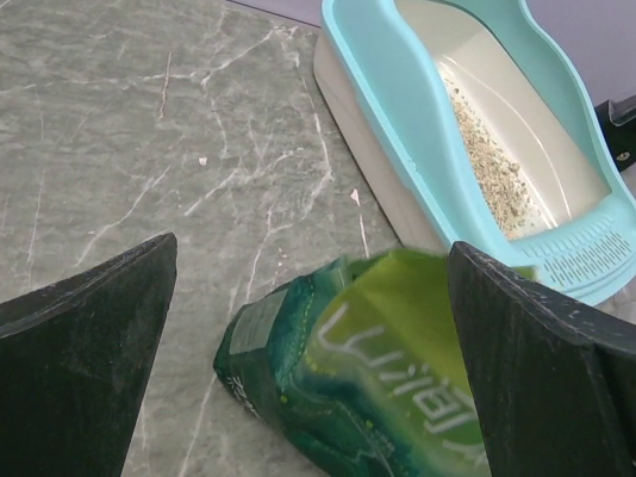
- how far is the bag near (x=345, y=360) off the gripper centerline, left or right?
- right 1.5 centimetres
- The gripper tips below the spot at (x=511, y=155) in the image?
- yes
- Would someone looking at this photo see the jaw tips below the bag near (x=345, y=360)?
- no
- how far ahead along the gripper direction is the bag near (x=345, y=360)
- about 1.0 centimetres
